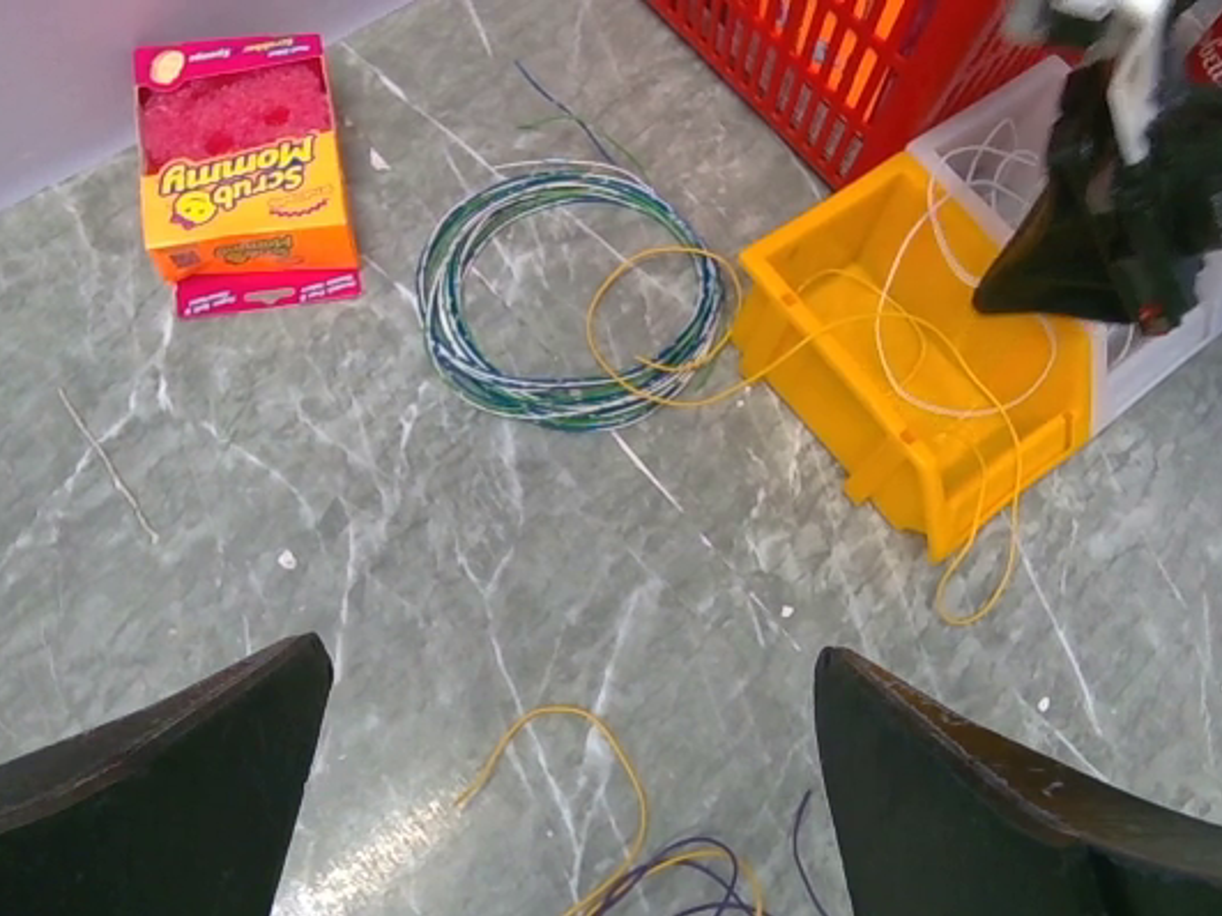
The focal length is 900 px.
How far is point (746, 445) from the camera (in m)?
0.499
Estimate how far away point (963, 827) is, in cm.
8.9
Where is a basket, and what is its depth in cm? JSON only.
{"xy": [848, 79], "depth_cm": 47.9}
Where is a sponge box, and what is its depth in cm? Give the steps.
Location: (245, 208)
Edge pixels: (140, 185), (339, 163)
Apparent size = √((339 - 140)² + (185 - 163)²) = 200 px
Actual size ≈ 10.4 cm
Distance = focal length · actual size / apparent size = 900 · 10.4 / 200 = 46.8 cm
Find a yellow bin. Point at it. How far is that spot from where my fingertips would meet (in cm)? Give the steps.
Where the fingertips would meet: at (566, 665), depth ≈ 14.9 cm
Yellow bin: at (923, 466), depth ≈ 41.8 cm
Forward = object depth - fingertip depth = 41.8 - 14.9 = 26.9 cm
Right of the fingertips ≈ 15.5 cm
Down from the fingertips ≈ -6.0 cm
Straight-line distance = √(forward² + right² + down²) = √(26.9² + 15.5² + (-6.0)²) = 31.6 cm
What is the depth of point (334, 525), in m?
0.465
